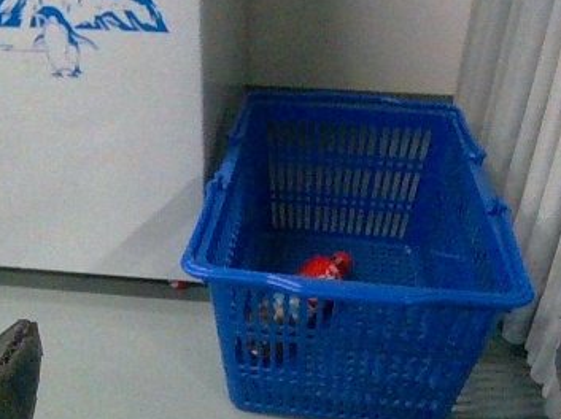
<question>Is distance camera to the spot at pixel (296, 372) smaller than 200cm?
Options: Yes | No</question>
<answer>Yes</answer>
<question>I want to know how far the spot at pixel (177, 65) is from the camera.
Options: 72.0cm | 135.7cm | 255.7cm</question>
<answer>72.0cm</answer>
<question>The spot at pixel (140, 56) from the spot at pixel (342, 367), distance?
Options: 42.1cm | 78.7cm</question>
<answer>42.1cm</answer>
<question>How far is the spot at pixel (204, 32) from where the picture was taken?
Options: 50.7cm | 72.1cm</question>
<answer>72.1cm</answer>
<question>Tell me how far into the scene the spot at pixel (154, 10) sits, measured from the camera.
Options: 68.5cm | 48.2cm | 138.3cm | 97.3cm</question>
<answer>68.5cm</answer>
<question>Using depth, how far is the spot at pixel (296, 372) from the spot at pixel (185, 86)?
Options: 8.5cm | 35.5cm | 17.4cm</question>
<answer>35.5cm</answer>
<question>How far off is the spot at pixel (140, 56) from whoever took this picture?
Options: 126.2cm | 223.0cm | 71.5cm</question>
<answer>71.5cm</answer>
